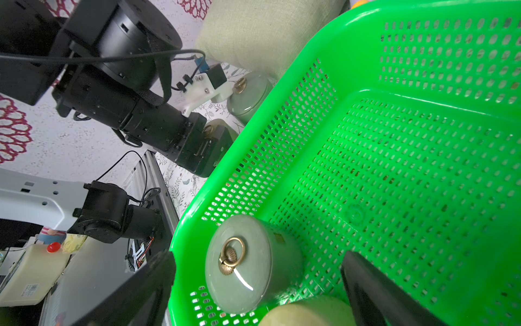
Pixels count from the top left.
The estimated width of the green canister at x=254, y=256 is 9 cm.
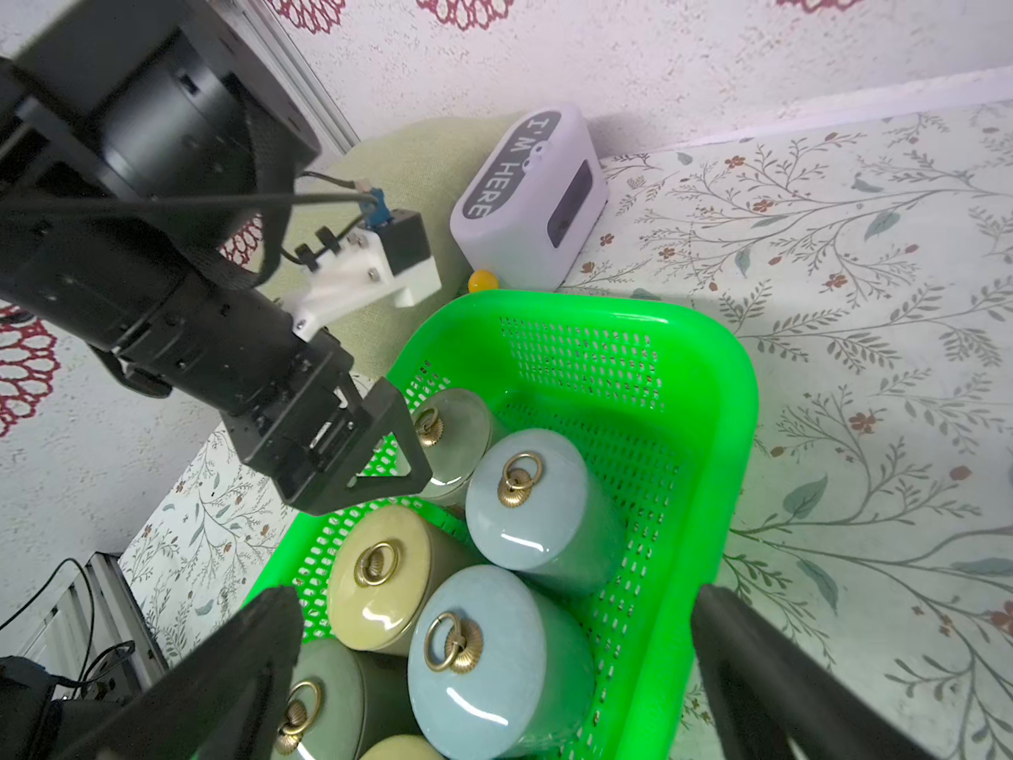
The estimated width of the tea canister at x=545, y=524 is 8 cm.
